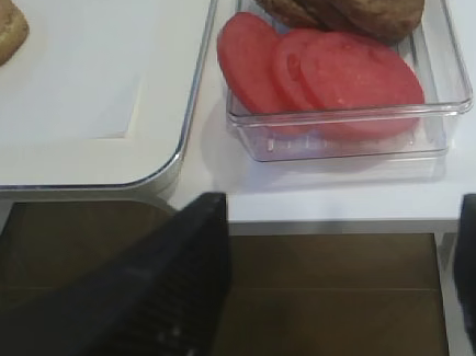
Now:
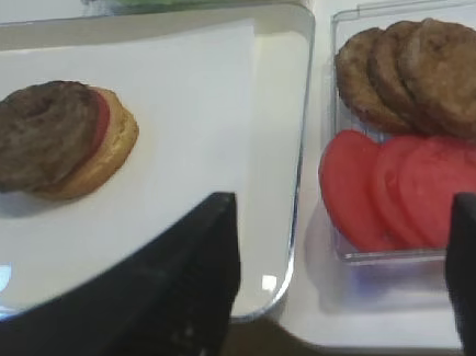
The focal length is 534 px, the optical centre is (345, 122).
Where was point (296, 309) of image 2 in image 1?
[186, 189]
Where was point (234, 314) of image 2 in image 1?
[117, 189]
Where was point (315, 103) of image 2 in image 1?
[223, 12]
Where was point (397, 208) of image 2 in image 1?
[297, 85]
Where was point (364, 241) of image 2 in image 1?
[261, 106]
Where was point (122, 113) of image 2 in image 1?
[10, 8]
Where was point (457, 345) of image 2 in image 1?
[352, 220]
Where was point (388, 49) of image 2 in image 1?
out of view
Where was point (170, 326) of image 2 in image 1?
on the gripper
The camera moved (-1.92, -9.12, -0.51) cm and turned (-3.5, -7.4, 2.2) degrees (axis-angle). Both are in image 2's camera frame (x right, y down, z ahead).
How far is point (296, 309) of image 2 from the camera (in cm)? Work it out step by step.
Match in image 1: (186, 189)
Lens distortion: small
Corrected for the turn = (186, 189) rotated by (3.5, 7.4, -2.2) degrees = (261, 159)
Shift in y = 159 - 309 = -150 px
Pixels from centre = 159 - 122 = 37 px
Depth = (focal length * move down - pixels from centre * move ahead) / shift = (534 * (-9.12) - 37 * (-0.51)) / (-150) = (-4870.08 - (-18.87)) / (-150) = -4851.21 / (-150) = 32.3 cm
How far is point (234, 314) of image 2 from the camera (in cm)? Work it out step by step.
Match in image 1: (117, 189)
Lens distortion: small
Corrected for the turn = (117, 189) rotated by (3.5, 7.4, -2.2) degrees = (198, 161)
Shift in y = 161 - 314 = -153 px
Pixels from centre = 161 - 122 = 39 px
Depth = (focal length * move down - pixels from centre * move ahead) / shift = (534 * (-9.12) - 39 * (-0.51)) / (-153) = (-4870.08 - (-19.89)) / (-153) = -4850.19 / (-153) = 31.7 cm
